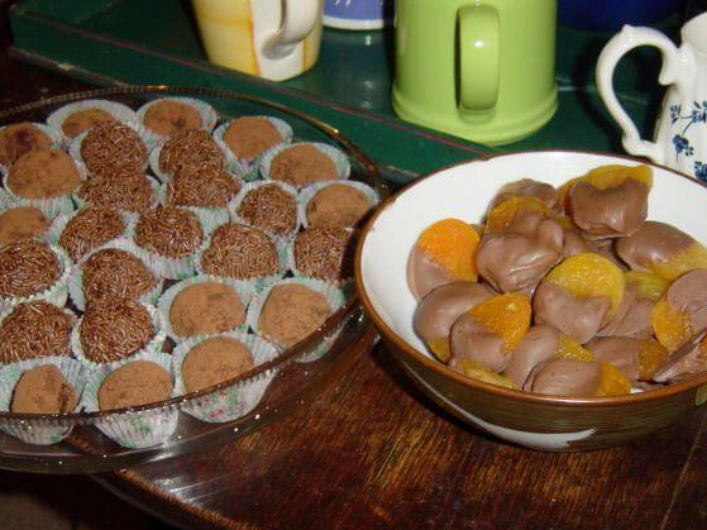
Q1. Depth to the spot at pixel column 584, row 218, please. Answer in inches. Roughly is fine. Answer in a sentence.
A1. The spot at pixel column 584, row 218 appears at a camera distance of 27 in.

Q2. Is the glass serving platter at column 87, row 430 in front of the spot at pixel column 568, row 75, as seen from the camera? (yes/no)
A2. yes

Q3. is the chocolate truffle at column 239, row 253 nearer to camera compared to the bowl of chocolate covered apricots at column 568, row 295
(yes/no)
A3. no

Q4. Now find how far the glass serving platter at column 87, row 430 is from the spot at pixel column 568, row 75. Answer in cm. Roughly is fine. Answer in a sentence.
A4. Going straight from the spot at pixel column 568, row 75 to the glass serving platter at column 87, row 430 covers 37 cm.

